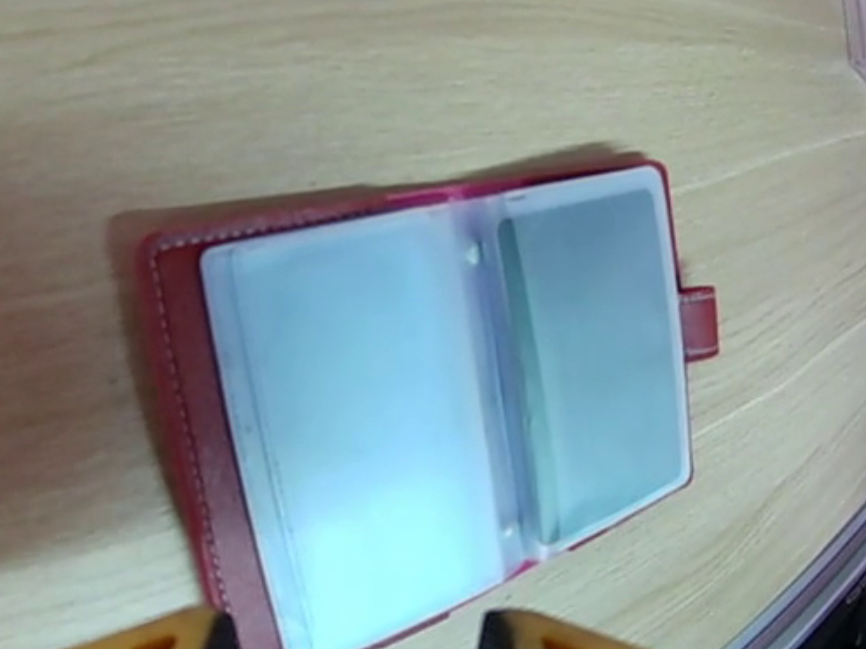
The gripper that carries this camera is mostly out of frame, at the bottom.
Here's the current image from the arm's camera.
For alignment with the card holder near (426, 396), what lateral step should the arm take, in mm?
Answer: Right: 16 mm
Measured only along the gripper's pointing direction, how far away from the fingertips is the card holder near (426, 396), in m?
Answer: Approximately 0.073 m
